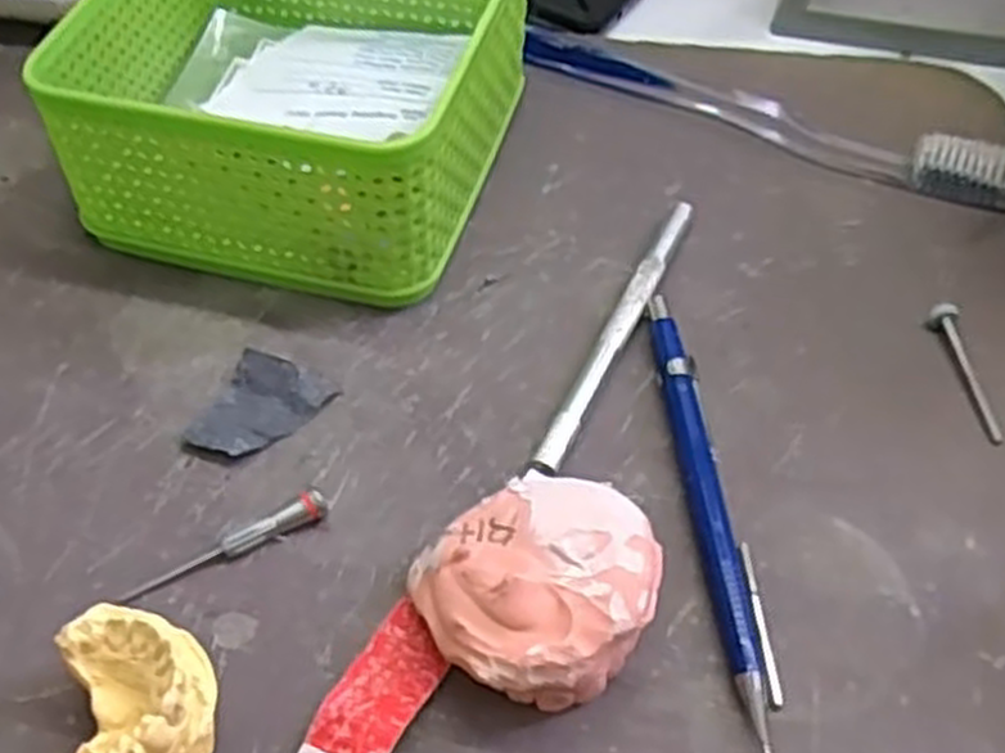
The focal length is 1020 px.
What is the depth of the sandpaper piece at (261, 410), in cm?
29.9
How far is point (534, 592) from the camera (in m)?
0.233
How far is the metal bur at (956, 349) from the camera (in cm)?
29.1
